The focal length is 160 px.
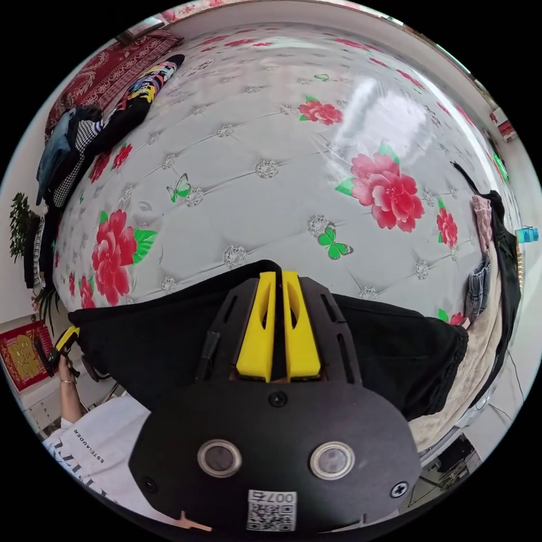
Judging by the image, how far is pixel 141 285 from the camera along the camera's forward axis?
220 mm

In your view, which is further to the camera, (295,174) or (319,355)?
(295,174)

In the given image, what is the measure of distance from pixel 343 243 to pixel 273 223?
97mm

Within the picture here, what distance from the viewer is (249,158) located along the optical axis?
0.654 feet

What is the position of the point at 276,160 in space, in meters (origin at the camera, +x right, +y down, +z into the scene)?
(0.007, -0.167, 0.197)

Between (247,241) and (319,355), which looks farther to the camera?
(247,241)

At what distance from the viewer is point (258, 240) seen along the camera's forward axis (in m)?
0.204

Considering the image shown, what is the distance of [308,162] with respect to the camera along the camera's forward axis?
0.635 ft

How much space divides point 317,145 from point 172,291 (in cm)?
31.8

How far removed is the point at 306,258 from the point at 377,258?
10.6 centimetres

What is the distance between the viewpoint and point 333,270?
199mm

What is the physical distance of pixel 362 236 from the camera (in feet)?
0.637

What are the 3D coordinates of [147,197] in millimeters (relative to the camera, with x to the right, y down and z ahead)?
(-228, -141, 215)

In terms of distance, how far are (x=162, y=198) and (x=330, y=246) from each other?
28.0 centimetres

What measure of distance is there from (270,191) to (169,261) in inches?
7.19

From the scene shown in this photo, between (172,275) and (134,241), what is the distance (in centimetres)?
11.8

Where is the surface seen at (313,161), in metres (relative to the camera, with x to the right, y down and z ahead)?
(0.061, -0.167, 0.193)

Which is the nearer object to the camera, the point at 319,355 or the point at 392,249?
the point at 319,355

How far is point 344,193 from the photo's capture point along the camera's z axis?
0.632 feet

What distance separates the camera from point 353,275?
0.198 m

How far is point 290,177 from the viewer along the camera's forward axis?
0.646 feet
